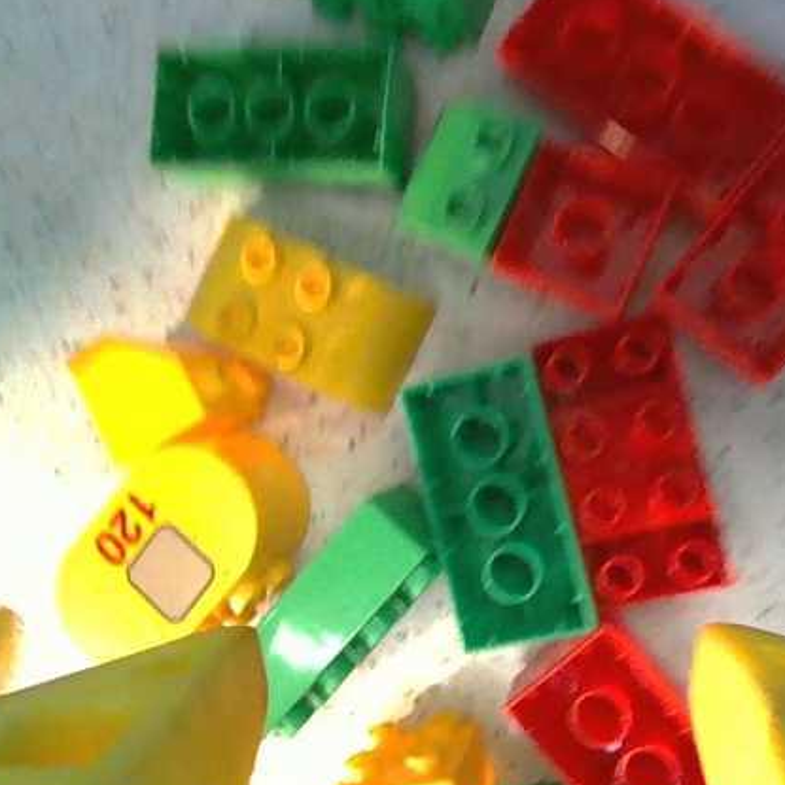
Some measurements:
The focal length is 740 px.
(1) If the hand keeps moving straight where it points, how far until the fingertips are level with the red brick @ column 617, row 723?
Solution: That'd be 0.047 metres.
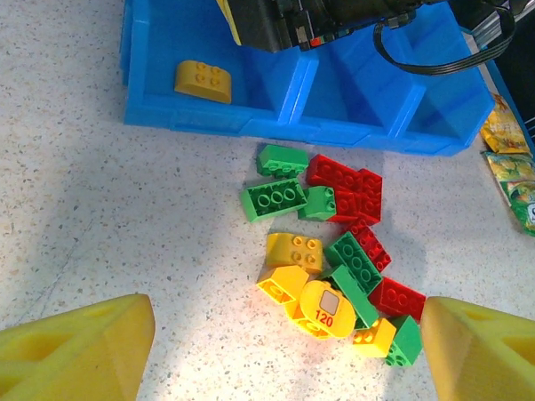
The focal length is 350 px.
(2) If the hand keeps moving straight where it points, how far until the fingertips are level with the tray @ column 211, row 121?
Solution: That'd be 0.253 metres.
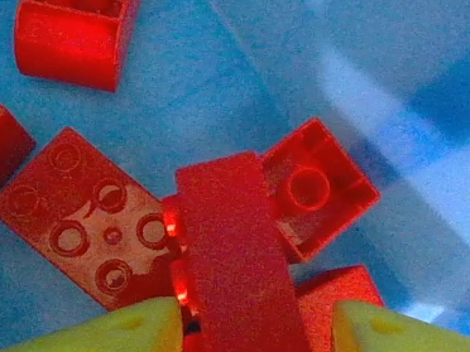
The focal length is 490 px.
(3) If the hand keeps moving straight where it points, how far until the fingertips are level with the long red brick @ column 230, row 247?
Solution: That'd be 0.008 metres.
